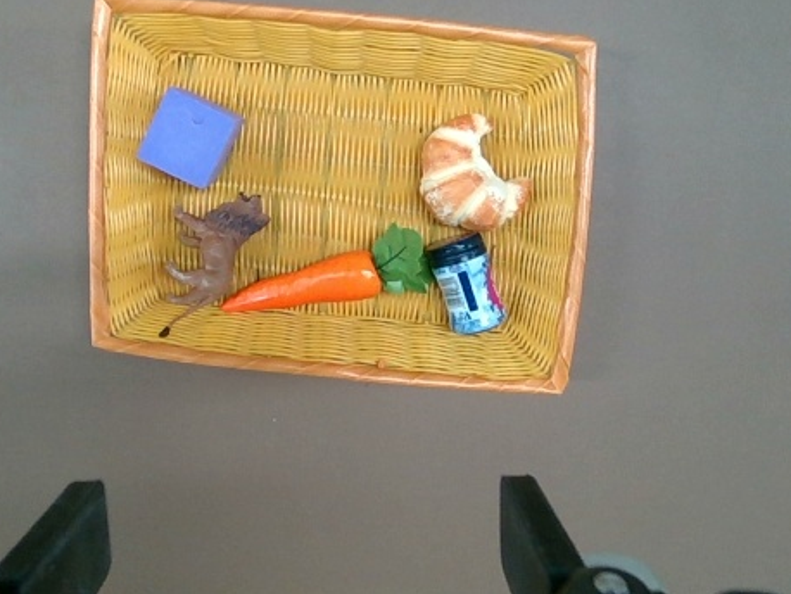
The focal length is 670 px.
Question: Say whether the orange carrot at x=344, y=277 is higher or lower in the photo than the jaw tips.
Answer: higher

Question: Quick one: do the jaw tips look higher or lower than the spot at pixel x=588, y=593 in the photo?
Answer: higher

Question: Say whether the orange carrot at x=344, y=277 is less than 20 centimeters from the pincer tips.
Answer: no

